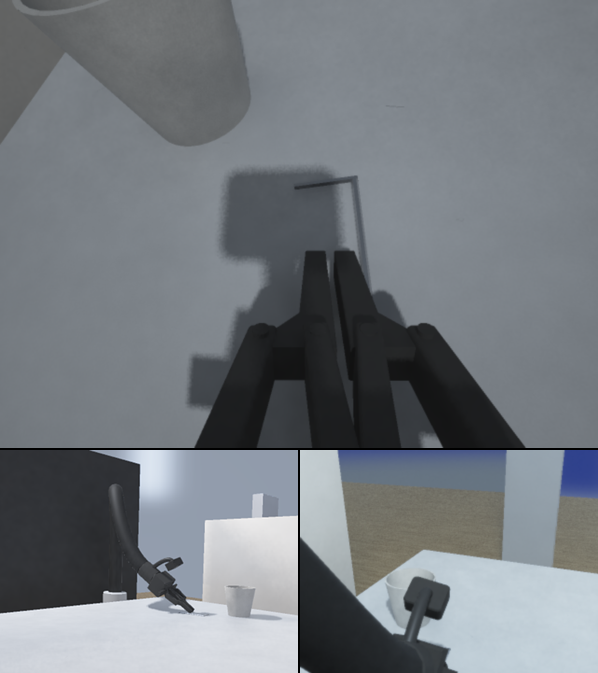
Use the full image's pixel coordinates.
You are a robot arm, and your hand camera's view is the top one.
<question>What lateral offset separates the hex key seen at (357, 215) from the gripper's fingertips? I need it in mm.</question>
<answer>Right: 13 mm.</answer>
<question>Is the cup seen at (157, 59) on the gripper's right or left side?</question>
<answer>Left.</answer>
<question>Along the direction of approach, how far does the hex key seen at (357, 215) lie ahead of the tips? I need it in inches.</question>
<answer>Roughly 0.8 in.</answer>
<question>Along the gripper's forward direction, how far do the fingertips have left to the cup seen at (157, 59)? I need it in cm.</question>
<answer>Roughly 3.8 cm.</answer>
